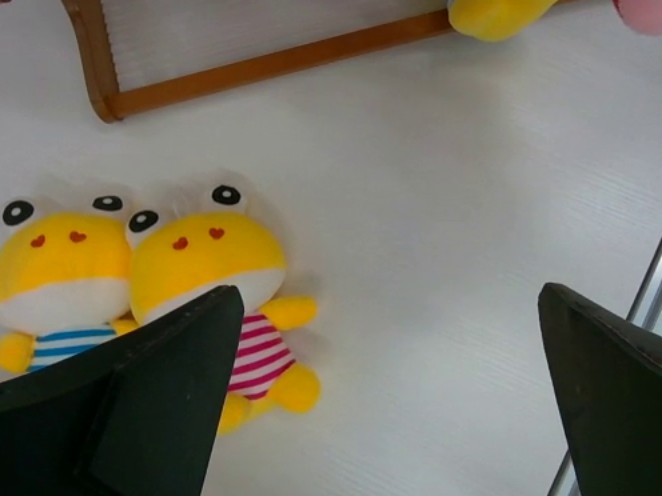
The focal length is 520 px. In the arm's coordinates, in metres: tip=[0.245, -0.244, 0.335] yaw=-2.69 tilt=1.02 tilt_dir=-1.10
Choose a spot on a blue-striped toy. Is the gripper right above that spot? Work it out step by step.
Blue-striped toy: at (55, 284)
Going straight down, the gripper lands at: (405, 306)
Offset right in the image ≈ -0.258 m
Offset up in the image ≈ 0.015 m
Image right, in the arm's axes = (cos(yaw), sin(yaw)) = (cos(-2.69), sin(-2.69)) = (-0.900, -0.436)
Image up, in the arm's axes = (-sin(yaw), cos(yaw)) = (0.436, -0.900)
Move = offset right * image right + offset up * image up = -0.258 * (-0.900, -0.436) + 0.015 * (0.436, -0.900) = (0.239, 0.099) m
Target = tip + move = (0.245, -0.244) + (0.239, 0.099) = (0.484, -0.145) m
Length of the move = sqrt(0.239^2 + 0.099^2) = 0.259 m
Lined up (within 0.02 m)? 0.259 >= 0.02, so no
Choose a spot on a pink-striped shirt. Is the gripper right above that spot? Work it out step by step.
Pink-striped shirt: at (263, 358)
Going straight down, the gripper lands at: (405, 306)
Offset right in the image ≈ -0.108 m
Offset up in the image ≈ -0.040 m
Image right, in the arm's axes = (cos(yaw), sin(yaw)) = (cos(-2.69), sin(-2.69)) = (-0.900, -0.436)
Image up, in the arm's axes = (-sin(yaw), cos(yaw)) = (0.436, -0.900)
Move = offset right * image right + offset up * image up = -0.108 * (-0.900, -0.436) + (-0.040) * (0.436, -0.900) = (0.080, 0.083) m
Target = tip + move = (0.245, -0.244) + (0.080, 0.083) = (0.325, -0.161) m
Length of the move = sqrt(0.080^2 + 0.083^2) = 0.115 m
Lined up (within 0.02 m)? 0.115 >= 0.02, so no
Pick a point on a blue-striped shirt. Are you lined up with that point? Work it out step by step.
Blue-striped shirt: at (52, 347)
Going straight down, the gripper lands at: (405, 306)
Offset right in the image ≈ -0.270 m
Offset up in the image ≈ -0.032 m
Image right, in the arm's axes = (cos(yaw), sin(yaw)) = (cos(-2.69), sin(-2.69)) = (-0.900, -0.436)
Image up, in the arm's axes = (-sin(yaw), cos(yaw)) = (0.436, -0.900)
Move = offset right * image right + offset up * image up = -0.270 * (-0.900, -0.436) + (-0.032) * (0.436, -0.900) = (0.229, 0.147) m
Target = tip + move = (0.245, -0.244) + (0.229, 0.147) = (0.474, -0.097) m
Length of the move = sqrt(0.229^2 + 0.147^2) = 0.272 m
Lined up (within 0.02 m)? 0.272 >= 0.02, so no
